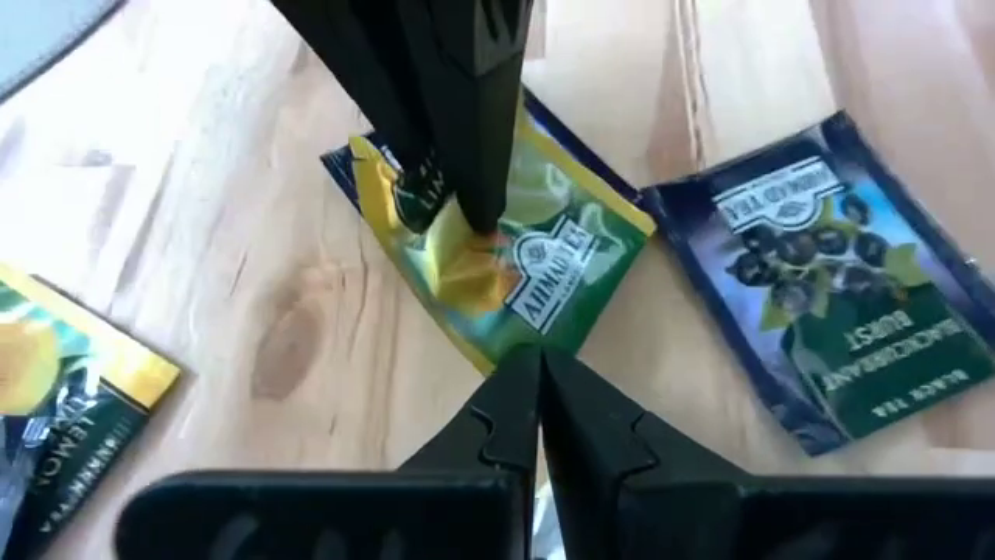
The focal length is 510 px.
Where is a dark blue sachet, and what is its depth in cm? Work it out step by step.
Position in the image: (823, 296)
Edge pixels: (760, 150), (920, 412)
Size in pixels = √((920 - 760)² + (412 - 150)²) = 307 px
Physical size ≈ 7.4 cm
Depth = focal length × physical size / size in pixels = 510 × 7.4 / 307 = 12.3 cm
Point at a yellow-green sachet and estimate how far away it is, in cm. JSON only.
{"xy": [554, 248], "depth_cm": 11.4}
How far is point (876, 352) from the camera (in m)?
0.115
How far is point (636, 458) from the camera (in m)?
0.061
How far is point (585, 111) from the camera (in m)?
0.156
